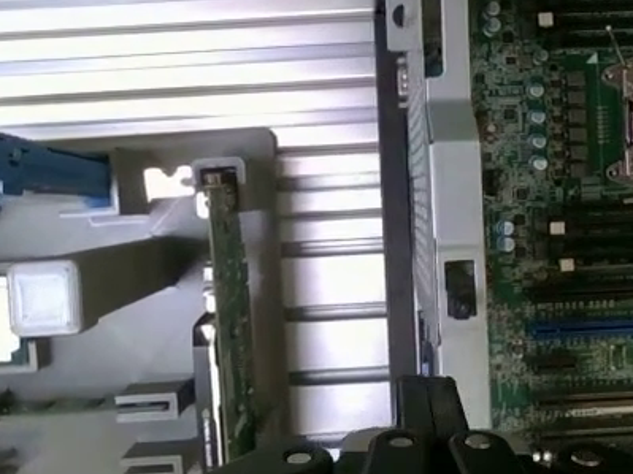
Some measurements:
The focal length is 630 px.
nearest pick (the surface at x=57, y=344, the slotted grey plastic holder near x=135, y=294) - the slotted grey plastic holder near x=135, y=294
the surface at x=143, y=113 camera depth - 15.3 in
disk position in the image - no disk in this image
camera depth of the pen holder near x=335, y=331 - no pen holder in this image
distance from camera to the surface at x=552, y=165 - 13.5 in
